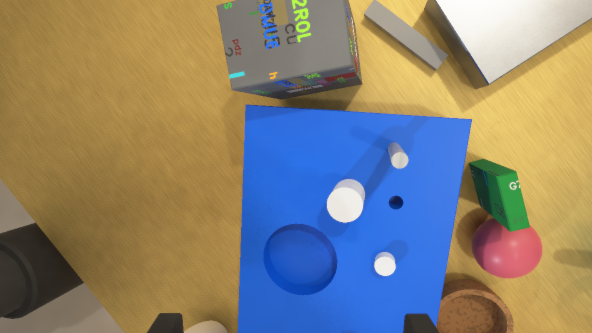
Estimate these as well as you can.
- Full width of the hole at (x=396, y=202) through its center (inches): 0.3in
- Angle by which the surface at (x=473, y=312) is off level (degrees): 0°
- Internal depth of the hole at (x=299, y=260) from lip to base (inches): 0.6in
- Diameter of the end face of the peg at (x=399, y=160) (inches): 0.3in
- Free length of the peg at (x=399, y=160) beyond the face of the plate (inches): 2.6in
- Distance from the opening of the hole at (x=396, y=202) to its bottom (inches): 0.5in
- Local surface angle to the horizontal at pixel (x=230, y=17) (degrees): 0°
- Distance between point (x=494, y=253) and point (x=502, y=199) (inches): 2.0in
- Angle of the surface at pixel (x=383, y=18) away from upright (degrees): 90°
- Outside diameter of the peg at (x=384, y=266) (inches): 0.5in
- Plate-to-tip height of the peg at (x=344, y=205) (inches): 1.1in
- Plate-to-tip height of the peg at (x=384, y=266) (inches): 0.3in
